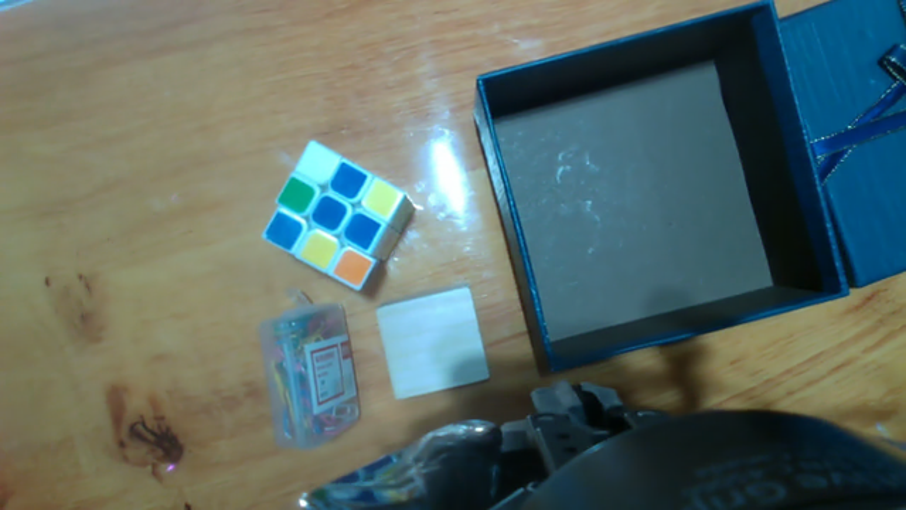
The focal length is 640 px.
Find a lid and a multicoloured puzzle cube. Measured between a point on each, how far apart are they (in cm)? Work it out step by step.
Lid: pixel (844, 37), depth: about 34.3 cm
Multicoloured puzzle cube: pixel (344, 211), depth: about 31.8 cm
Offset across the image: about 27.9 cm
Depth offset = 34.3 - 31.8 = 2.5 cm
Straight-line distance = sqrt(offset across the image^2 + depth offset^2) = sqrt(27.9^2 + 2.5^2) = 28.0 cm
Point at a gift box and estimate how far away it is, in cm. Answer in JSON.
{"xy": [694, 143], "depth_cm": 37.4}
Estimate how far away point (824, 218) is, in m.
0.305
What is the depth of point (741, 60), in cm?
33.8
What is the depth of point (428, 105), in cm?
37.5
